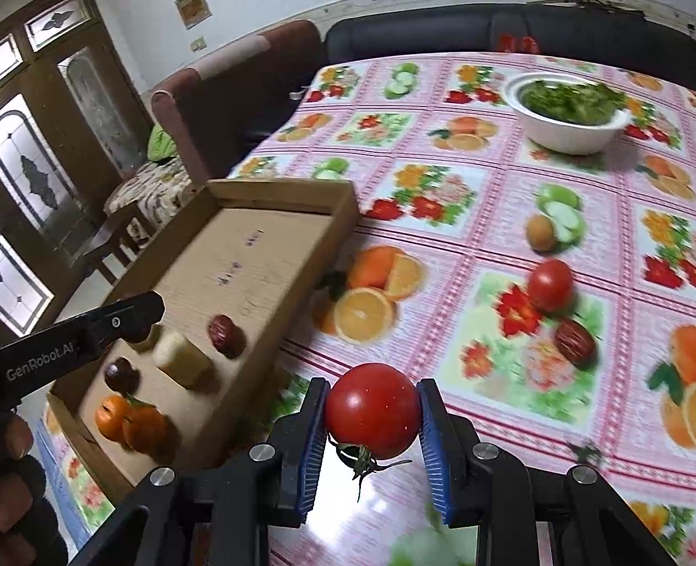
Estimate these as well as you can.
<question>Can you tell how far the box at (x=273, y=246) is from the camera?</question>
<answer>around 12.0 inches</answer>
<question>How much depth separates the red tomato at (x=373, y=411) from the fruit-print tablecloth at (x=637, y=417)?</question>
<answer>around 1.3 inches</answer>
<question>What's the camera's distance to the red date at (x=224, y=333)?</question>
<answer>around 9.0 inches</answer>
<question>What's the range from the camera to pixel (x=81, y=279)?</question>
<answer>around 91.7 inches</answer>
